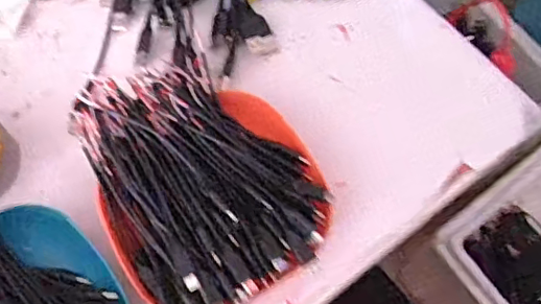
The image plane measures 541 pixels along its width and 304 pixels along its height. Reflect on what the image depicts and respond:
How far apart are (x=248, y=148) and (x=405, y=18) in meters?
0.183

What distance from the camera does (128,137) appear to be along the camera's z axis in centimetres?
39.0

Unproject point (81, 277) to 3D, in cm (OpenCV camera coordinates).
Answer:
(-12.3, 8.0, 39.1)

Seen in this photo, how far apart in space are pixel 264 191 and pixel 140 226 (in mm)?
82

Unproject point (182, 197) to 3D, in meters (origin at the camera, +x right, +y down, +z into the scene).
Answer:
(-0.056, 0.028, 0.376)

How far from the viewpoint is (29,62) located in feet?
1.521

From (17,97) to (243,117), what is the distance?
18.3 centimetres

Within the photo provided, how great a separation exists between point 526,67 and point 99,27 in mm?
569

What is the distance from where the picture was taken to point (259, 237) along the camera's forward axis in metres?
0.373

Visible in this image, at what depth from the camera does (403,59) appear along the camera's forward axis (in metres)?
0.469

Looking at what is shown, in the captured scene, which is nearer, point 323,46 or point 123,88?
point 123,88

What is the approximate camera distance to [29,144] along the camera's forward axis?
440 mm

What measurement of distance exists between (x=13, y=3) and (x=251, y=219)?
0.908ft

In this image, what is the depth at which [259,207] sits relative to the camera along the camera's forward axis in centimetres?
38.0

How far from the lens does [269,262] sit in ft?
1.208

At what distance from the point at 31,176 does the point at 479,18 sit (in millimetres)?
648

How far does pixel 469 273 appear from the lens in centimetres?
69.7

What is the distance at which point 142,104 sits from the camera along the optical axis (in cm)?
39.6

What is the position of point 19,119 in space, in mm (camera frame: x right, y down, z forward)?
(-192, -25, 447)
